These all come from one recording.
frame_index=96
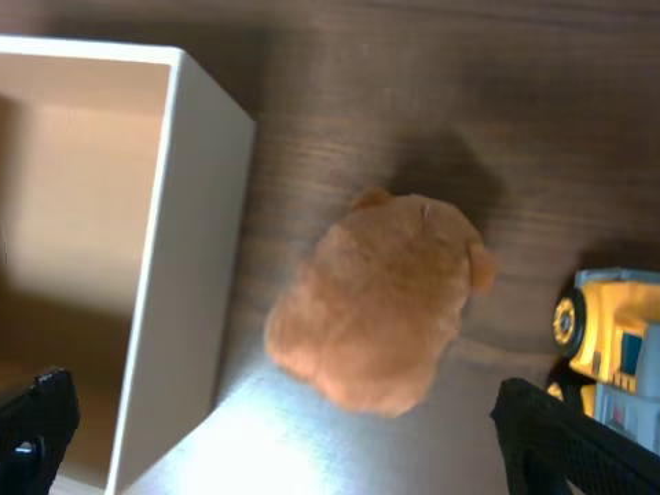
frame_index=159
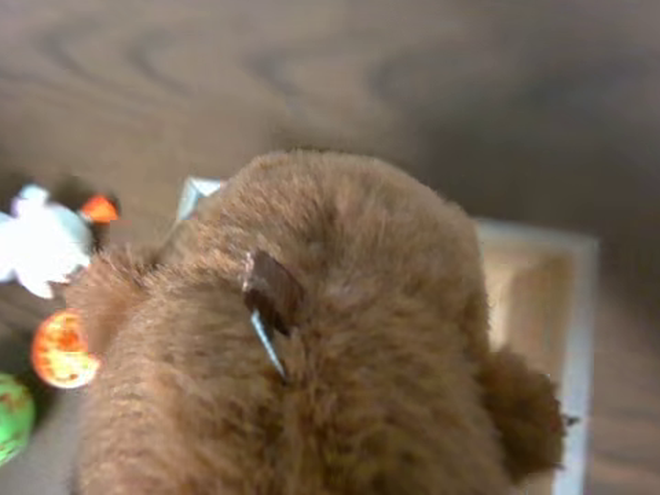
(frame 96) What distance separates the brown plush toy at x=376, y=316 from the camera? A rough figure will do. 17 cm.
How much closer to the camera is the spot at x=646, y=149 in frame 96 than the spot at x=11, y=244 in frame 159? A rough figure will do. 5 cm.
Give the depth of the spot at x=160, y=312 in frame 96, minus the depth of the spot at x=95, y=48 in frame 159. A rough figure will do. -18 cm.
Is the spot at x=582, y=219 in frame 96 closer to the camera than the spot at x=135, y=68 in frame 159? Yes.
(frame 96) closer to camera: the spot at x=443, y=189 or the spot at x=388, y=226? The spot at x=388, y=226.
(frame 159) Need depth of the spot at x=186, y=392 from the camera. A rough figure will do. 7 cm.
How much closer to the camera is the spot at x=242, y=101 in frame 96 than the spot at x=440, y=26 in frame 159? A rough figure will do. 7 cm.
